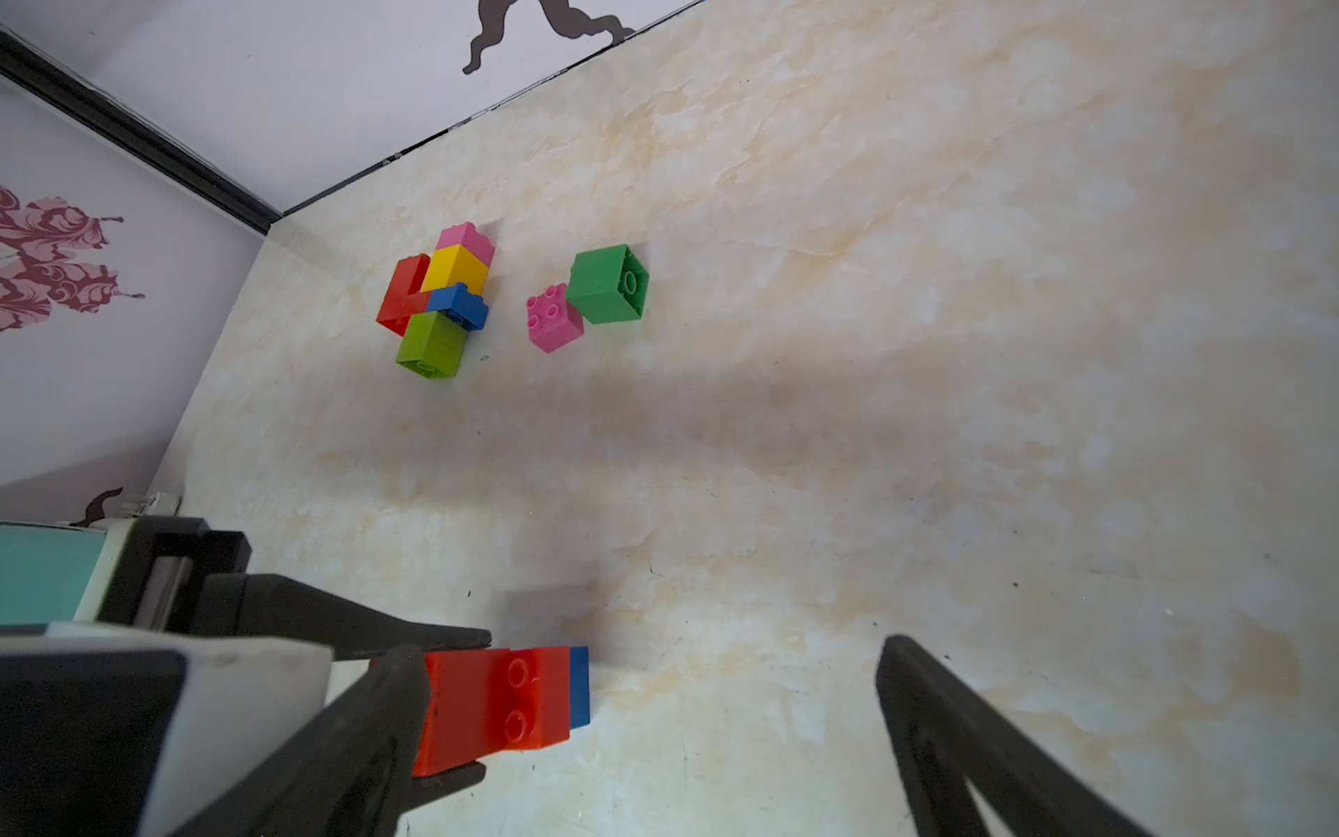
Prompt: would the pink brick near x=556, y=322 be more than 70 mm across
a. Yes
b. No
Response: b. No

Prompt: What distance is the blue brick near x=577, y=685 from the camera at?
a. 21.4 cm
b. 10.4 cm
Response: a. 21.4 cm

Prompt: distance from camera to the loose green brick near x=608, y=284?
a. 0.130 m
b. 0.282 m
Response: b. 0.282 m

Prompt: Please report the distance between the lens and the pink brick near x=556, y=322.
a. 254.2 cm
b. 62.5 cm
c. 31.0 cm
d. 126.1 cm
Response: c. 31.0 cm

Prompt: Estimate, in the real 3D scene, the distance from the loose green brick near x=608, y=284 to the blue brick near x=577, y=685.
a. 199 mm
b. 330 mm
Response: a. 199 mm

